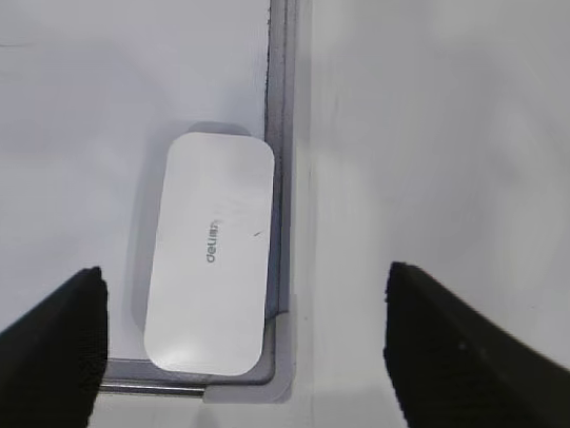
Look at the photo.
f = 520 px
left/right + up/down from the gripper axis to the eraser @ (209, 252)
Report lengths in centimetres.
1.7 cm left, then 7.2 cm down
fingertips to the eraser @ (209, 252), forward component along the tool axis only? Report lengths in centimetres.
Around 13.9 cm
